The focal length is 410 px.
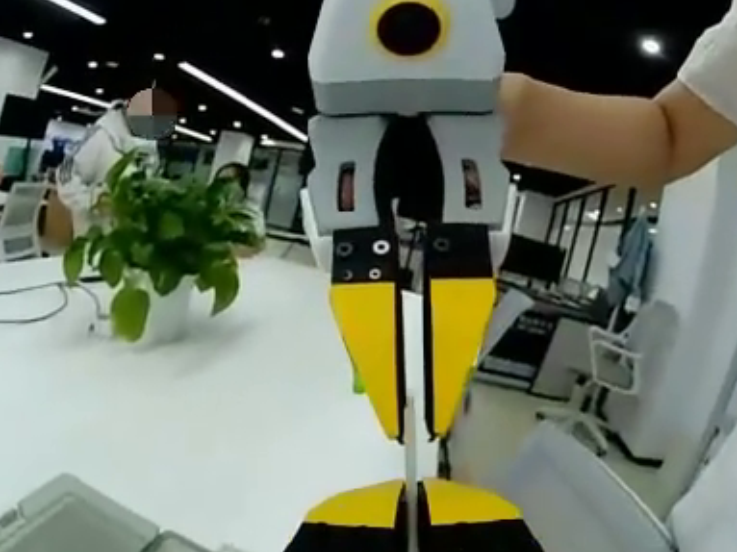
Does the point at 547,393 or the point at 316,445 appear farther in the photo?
the point at 547,393

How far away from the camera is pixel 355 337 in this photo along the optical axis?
0.118m

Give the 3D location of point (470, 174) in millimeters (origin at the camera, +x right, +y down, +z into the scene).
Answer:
(38, -39, 147)

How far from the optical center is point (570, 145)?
10.83 inches

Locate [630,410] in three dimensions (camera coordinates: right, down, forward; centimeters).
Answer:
(165.8, 84.9, 209.3)

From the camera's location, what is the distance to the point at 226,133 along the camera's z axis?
5285 millimetres

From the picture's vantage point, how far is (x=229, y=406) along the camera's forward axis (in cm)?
50.0

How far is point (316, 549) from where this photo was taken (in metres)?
0.068

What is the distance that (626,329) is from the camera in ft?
7.783

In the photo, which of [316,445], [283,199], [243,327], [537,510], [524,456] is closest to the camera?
[537,510]

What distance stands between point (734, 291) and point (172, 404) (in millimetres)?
2373

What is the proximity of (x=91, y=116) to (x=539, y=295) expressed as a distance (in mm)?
5913

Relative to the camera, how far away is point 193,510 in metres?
0.295

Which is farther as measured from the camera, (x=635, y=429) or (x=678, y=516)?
(x=635, y=429)

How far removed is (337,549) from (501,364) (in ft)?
10.097

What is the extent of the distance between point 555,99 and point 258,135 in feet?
17.768

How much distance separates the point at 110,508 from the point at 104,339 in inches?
17.26

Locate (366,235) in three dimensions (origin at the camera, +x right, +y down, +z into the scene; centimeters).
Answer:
(-0.1, -1.3, 13.5)

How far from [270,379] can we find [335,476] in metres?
0.250

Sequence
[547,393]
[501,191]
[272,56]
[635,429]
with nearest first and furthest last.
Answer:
[501,191] → [635,429] → [547,393] → [272,56]

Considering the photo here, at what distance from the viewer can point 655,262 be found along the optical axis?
7.627 feet

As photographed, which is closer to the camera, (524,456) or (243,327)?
(524,456)

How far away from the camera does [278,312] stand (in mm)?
1014
